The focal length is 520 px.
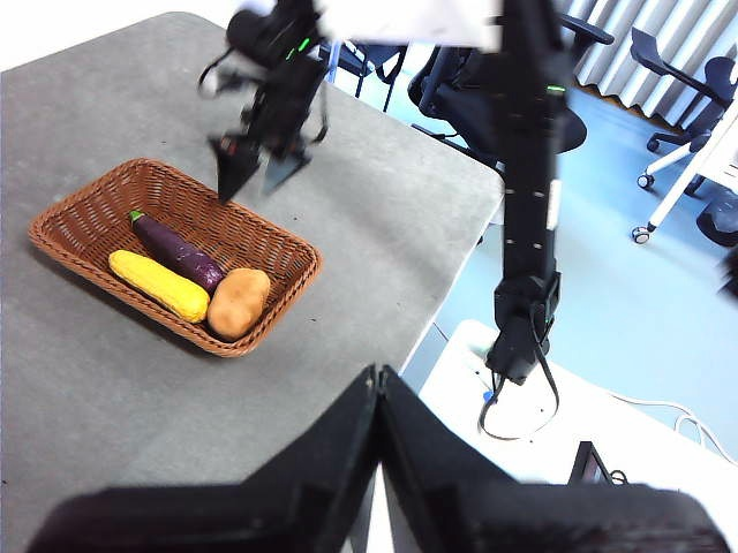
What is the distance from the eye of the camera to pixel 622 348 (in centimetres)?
183.9

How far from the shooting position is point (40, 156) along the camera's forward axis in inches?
28.56

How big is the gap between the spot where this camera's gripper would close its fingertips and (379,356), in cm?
52.9

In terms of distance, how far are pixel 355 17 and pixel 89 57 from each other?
0.63 m

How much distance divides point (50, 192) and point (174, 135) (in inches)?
8.16

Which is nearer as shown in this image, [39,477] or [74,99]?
[39,477]

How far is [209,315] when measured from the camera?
575mm

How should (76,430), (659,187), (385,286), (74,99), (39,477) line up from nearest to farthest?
(39,477), (76,430), (385,286), (74,99), (659,187)

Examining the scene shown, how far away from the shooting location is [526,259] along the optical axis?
56.5cm

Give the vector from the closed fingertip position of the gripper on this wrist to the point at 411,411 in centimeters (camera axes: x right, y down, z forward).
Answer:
(0.7, 0.0, -3.0)

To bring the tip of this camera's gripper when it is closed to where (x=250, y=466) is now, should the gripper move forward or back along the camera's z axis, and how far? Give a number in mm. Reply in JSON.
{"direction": "forward", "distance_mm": 399}

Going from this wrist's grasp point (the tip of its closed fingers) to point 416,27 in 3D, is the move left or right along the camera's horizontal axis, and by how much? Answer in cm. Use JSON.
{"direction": "right", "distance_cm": 3.5}

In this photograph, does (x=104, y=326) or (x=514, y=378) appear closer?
(x=104, y=326)

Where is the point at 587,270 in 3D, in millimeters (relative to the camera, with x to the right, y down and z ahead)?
(832, -29, 2087)

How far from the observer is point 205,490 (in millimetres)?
57

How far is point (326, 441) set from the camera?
3.59 inches

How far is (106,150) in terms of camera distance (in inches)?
30.10

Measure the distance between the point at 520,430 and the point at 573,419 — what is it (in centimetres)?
7.9

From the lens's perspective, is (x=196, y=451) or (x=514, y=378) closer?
(x=196, y=451)

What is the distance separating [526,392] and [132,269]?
0.49 meters

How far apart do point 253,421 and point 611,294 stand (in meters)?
1.79

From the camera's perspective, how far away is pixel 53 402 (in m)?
0.52

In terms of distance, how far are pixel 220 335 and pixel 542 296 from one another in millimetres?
354

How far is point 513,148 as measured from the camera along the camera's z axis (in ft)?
1.64

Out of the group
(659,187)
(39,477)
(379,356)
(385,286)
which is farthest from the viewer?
(659,187)

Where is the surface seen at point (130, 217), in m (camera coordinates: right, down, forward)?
(-0.317, -0.077, 0.676)

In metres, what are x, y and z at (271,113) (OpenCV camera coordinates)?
(-0.113, -0.175, 0.560)
